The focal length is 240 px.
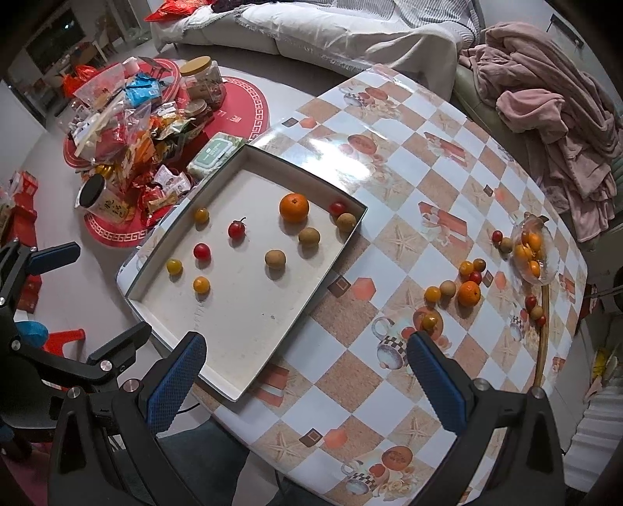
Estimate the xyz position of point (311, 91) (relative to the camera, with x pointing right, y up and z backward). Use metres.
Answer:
(0.032, 1.007, -1.117)

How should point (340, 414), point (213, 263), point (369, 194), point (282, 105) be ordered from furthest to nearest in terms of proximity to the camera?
1. point (282, 105)
2. point (369, 194)
3. point (213, 263)
4. point (340, 414)

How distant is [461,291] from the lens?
278 mm

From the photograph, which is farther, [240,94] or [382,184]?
[240,94]

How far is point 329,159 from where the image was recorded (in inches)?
13.90

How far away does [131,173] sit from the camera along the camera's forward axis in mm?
490

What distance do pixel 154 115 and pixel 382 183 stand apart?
727mm

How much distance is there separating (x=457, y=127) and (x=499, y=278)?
330 millimetres

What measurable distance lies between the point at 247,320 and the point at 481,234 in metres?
0.39

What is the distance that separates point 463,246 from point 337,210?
0.21 m

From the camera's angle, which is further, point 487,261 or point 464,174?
point 464,174

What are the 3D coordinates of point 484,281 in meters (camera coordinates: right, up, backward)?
(0.282, -0.025, -0.299)

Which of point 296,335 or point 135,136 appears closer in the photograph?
point 296,335

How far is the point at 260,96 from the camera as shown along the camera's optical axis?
25.91 inches

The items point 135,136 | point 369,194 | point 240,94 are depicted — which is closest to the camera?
point 369,194

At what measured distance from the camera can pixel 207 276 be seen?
0.30 m

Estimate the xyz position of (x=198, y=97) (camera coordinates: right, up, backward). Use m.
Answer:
(-0.347, 0.543, -0.575)

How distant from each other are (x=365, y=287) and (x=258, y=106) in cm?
68.2

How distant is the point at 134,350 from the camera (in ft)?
0.35

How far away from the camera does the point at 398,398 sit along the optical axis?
264 mm

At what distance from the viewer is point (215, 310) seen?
0.949 feet

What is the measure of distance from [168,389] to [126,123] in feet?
2.56

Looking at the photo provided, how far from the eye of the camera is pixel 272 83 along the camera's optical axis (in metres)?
1.15
